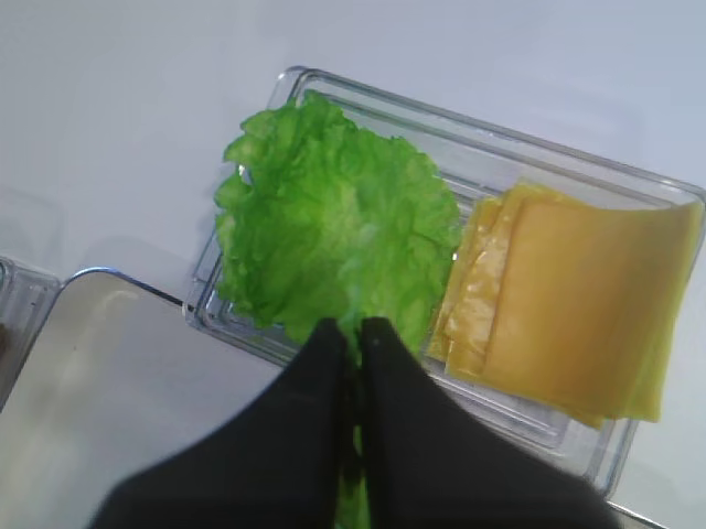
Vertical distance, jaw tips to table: 18.1 cm
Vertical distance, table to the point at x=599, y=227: 4.7 cm
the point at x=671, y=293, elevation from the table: 7.8 cm
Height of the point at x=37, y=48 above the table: 0.0 cm
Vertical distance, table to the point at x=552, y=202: 3.9 cm
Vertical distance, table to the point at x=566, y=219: 4.3 cm
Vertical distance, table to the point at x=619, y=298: 6.2 cm
